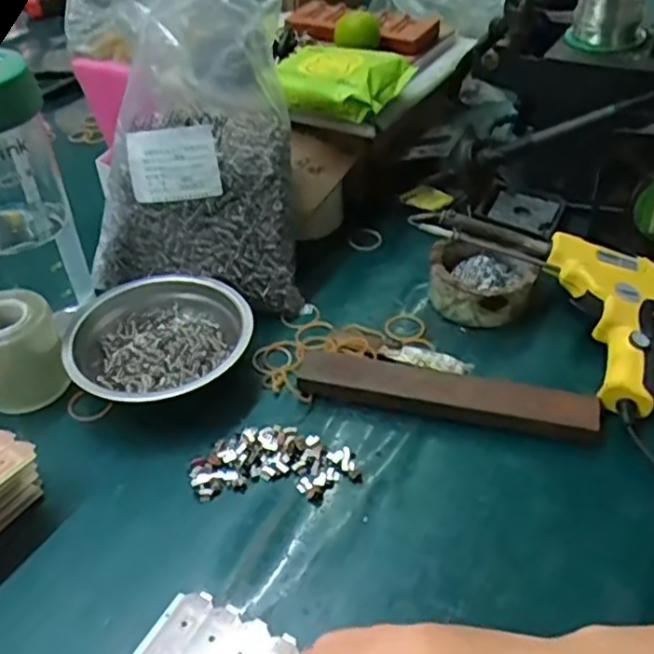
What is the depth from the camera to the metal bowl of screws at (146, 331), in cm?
49.5
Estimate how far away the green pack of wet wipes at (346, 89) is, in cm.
61.1
